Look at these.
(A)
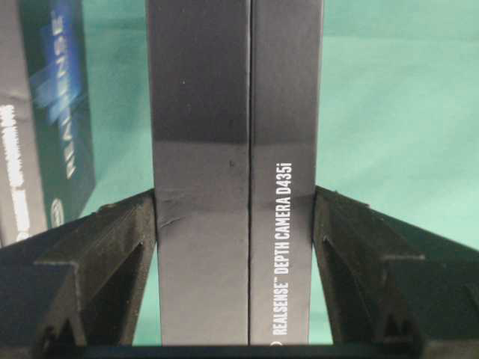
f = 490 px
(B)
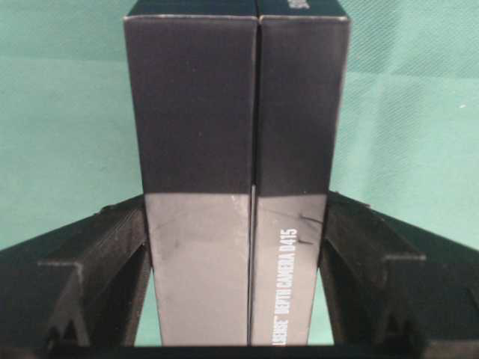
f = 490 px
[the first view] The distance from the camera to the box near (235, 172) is 14.5 cm.
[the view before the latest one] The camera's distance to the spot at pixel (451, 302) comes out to 8.0 cm.
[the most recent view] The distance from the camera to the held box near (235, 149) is 12.8 cm.
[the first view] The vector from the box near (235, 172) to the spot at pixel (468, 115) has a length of 21.6 cm.
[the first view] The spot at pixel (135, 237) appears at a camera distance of 13.4 cm.
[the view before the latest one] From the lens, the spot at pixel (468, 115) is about 30.2 cm away.
